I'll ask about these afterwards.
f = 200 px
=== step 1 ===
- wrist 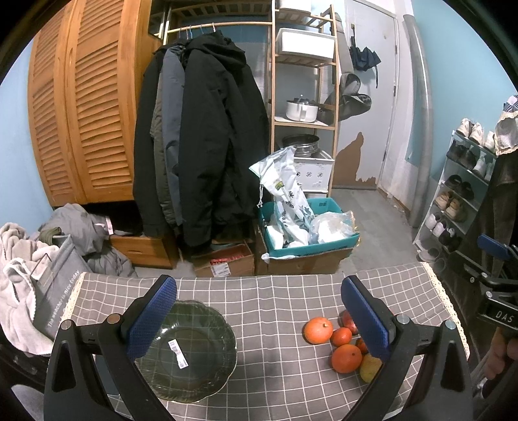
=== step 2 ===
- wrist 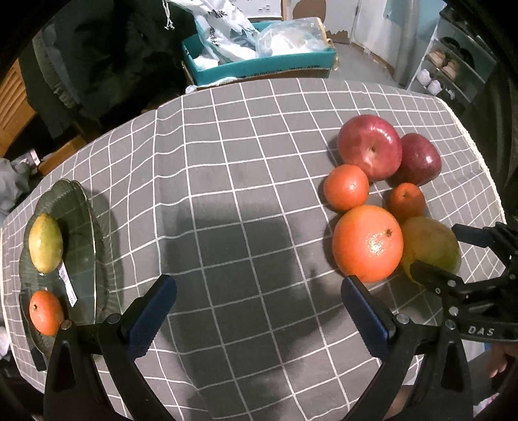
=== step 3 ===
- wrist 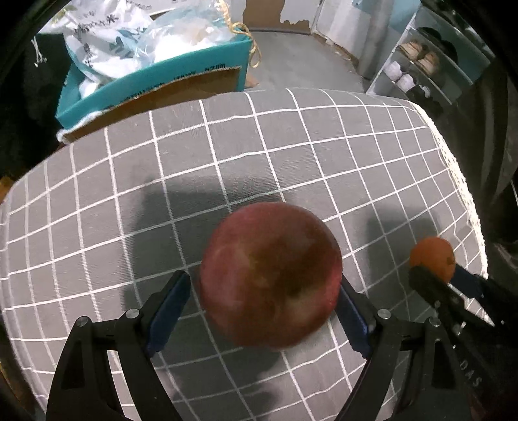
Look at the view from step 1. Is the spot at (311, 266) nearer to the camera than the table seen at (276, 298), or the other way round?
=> table seen at (276, 298)
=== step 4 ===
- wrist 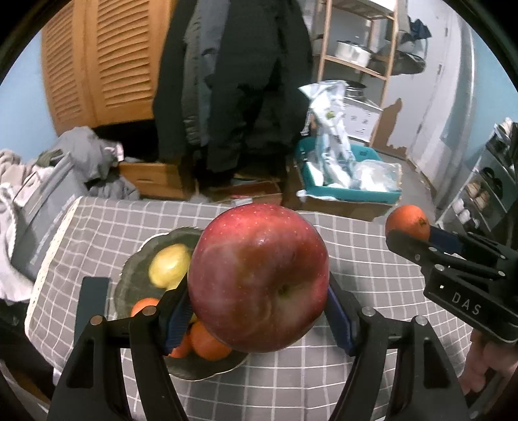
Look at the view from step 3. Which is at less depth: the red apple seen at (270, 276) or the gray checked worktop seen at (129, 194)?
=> red apple
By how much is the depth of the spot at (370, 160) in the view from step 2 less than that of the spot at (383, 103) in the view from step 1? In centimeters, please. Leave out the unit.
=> 116
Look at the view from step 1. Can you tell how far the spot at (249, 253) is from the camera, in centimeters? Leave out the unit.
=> 89
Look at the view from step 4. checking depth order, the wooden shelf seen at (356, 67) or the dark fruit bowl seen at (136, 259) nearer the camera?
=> dark fruit bowl
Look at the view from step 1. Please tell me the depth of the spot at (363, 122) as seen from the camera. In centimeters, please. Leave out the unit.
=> 145
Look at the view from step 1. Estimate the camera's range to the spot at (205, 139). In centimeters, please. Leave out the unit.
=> 54
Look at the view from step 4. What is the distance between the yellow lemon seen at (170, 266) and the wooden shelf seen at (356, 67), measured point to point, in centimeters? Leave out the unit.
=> 86
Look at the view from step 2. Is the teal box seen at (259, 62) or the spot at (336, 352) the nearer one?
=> spot at (336, 352)
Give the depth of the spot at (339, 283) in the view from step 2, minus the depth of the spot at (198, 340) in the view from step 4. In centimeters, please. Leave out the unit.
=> -5
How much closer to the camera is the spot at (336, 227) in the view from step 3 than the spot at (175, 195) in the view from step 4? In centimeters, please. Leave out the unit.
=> 70
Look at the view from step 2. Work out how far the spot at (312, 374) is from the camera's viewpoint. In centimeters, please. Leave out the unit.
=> 13
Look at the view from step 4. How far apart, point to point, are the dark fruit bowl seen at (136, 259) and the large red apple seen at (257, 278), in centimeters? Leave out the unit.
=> 30
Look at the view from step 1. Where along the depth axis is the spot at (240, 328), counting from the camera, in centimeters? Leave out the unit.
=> 39
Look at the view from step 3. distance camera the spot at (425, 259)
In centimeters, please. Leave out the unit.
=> 10
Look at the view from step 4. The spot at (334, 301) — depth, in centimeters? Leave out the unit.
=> 8
